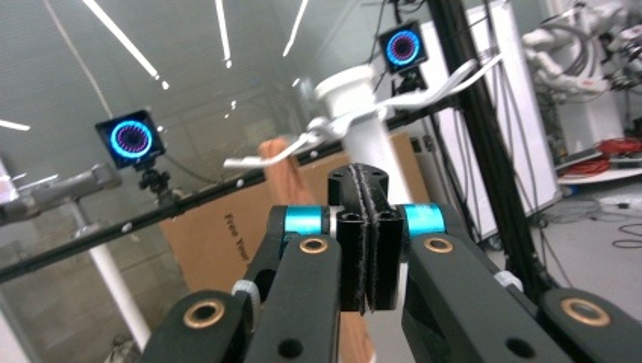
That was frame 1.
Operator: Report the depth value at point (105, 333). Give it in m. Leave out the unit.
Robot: 2.3
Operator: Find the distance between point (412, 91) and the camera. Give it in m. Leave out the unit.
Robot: 1.1
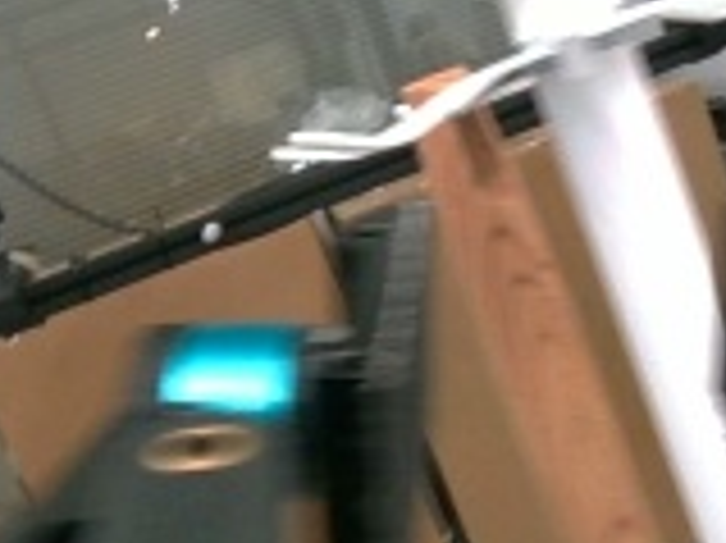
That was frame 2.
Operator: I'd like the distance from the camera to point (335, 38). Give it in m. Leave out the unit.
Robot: 2.6
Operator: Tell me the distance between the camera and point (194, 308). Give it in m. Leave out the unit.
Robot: 1.8
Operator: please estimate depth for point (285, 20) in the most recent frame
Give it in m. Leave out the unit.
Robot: 2.6
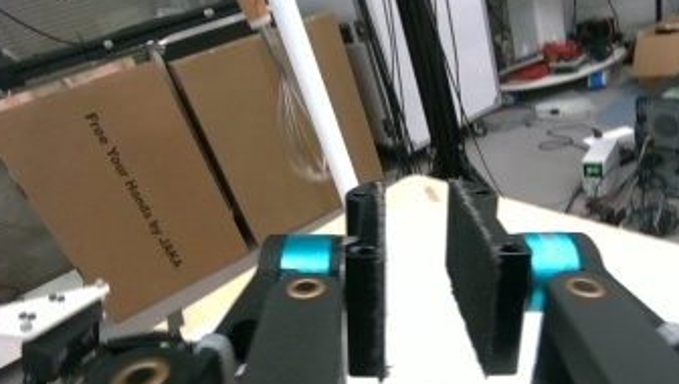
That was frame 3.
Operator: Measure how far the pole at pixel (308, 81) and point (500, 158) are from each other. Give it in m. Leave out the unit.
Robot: 2.0
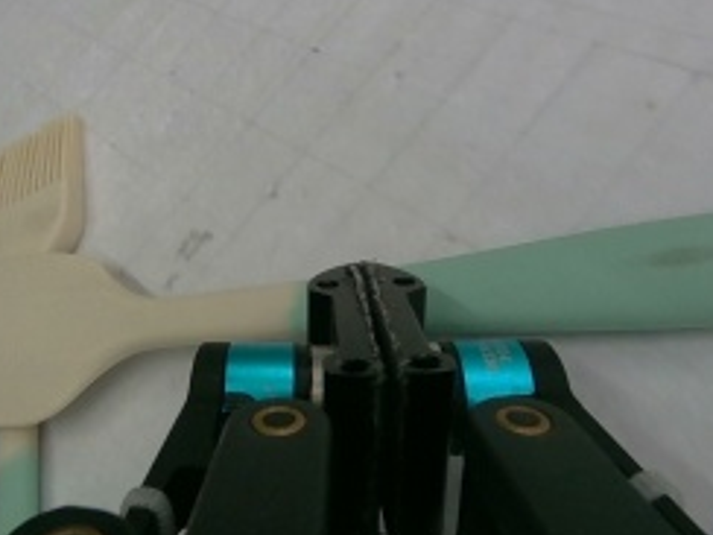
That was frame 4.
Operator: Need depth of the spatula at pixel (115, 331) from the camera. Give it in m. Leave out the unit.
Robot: 0.1
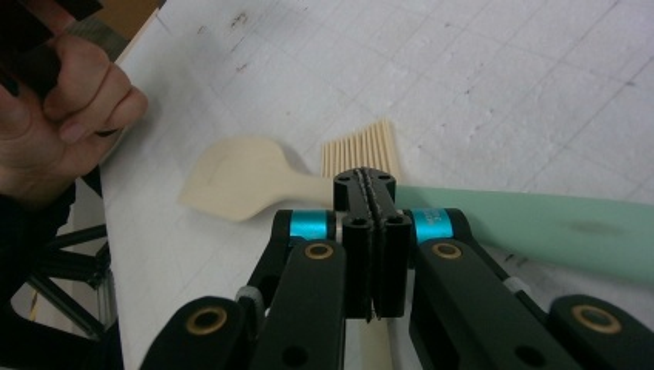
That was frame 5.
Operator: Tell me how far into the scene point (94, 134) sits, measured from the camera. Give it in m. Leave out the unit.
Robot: 0.2
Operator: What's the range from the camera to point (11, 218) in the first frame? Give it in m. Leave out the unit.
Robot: 1.5
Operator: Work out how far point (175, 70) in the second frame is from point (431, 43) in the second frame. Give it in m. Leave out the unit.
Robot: 0.7
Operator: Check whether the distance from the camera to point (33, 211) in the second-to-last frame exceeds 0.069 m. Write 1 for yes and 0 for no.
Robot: 1
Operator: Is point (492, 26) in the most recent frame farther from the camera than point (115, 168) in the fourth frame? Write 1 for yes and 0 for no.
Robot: 0
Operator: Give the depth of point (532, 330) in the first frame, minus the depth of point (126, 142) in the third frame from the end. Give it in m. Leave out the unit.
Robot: -1.7
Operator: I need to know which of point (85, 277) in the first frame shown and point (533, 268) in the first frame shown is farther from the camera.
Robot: point (85, 277) in the first frame shown
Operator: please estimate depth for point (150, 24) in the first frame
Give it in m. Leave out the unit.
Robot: 2.3
